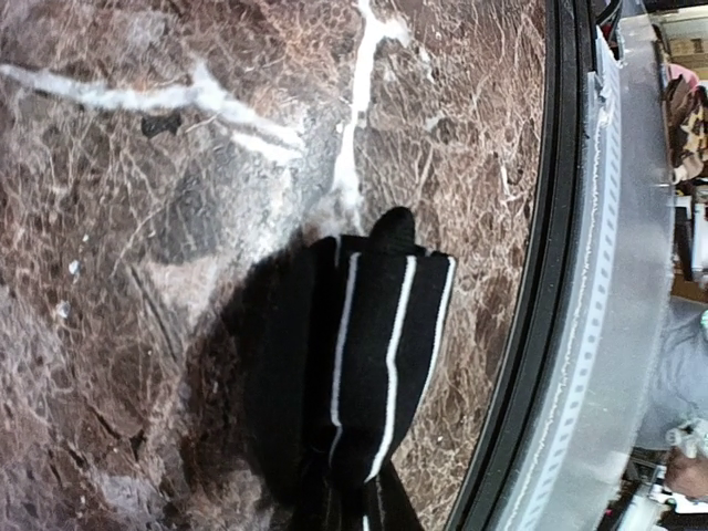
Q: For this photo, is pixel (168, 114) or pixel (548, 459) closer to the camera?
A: pixel (168, 114)
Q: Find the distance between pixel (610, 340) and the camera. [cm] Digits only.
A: 23.1
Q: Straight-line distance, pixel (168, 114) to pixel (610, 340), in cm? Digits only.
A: 29.7
